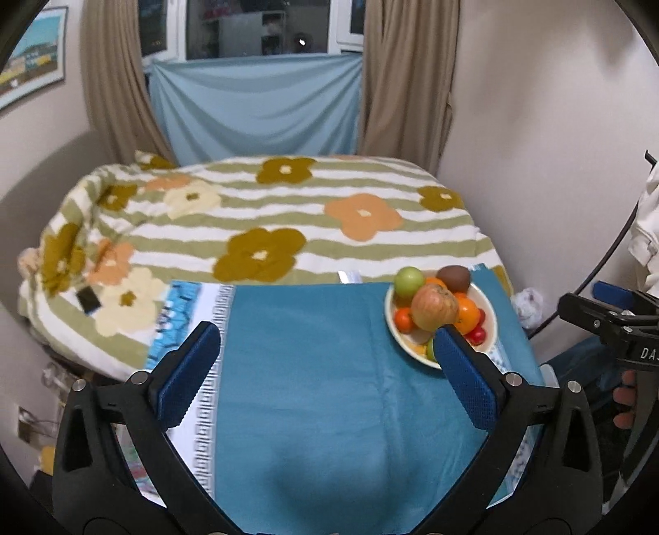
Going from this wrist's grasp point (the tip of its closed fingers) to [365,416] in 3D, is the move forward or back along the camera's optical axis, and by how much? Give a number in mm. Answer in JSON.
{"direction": "forward", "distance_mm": 148}

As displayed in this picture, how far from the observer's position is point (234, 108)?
1263mm

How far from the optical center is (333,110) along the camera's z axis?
137.0 cm

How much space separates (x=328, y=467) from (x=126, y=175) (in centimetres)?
151.8

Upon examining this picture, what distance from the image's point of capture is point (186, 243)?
78.0cm

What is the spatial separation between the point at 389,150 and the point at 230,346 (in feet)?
4.664

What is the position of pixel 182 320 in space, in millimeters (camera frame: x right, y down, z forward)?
(-243, 115, 362)

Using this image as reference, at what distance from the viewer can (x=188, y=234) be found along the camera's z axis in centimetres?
80.8

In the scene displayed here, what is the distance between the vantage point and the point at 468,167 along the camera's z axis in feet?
3.695

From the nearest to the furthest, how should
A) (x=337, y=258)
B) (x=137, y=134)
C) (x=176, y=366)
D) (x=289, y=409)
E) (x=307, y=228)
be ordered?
(x=176, y=366) < (x=289, y=409) < (x=337, y=258) < (x=307, y=228) < (x=137, y=134)

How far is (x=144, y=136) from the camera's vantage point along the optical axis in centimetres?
117.1

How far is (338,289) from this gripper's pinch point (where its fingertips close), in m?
0.314

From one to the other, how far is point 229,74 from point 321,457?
1.642 m

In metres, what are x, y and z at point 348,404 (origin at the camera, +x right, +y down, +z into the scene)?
(0.027, 0.202, 0.292)

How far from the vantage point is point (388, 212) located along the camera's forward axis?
3.112 ft

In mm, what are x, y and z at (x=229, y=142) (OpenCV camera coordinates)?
(-617, -685, 1395)

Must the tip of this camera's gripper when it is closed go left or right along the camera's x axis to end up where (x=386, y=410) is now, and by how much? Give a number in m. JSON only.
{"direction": "right", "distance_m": 0.078}

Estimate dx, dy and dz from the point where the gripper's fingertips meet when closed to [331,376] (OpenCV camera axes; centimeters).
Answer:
(0.5, 13.8, 19.2)

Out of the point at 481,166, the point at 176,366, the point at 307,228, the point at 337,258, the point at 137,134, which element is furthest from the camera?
the point at 137,134

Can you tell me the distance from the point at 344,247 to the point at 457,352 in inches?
28.49

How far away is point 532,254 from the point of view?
0.761 metres

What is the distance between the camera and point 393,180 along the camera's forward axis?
112.4 cm

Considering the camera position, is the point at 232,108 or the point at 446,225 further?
the point at 232,108

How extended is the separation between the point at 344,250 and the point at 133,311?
67.9 centimetres

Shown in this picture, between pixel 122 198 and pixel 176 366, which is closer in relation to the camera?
pixel 176 366

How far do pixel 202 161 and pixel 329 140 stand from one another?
83.9 centimetres

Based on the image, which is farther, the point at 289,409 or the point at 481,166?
the point at 481,166
